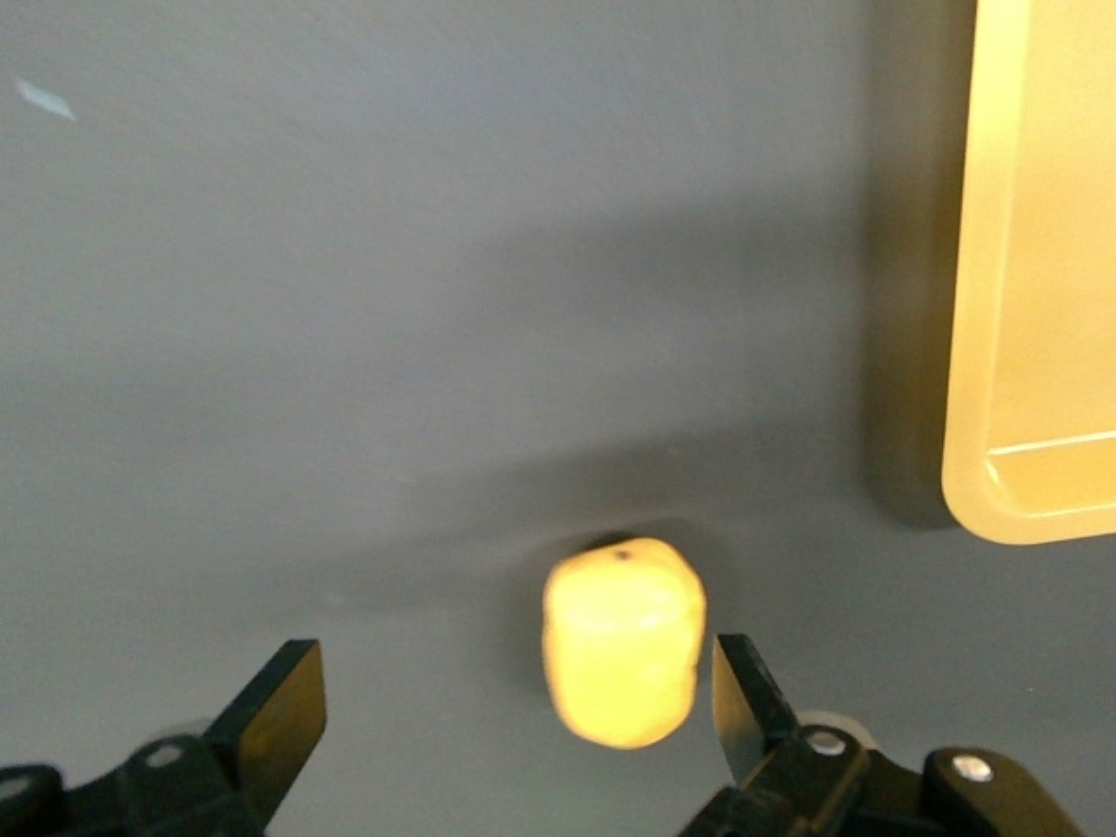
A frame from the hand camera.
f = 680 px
measured depth of the potato (millimeters) = 232
the potato width (millimeters) = 58
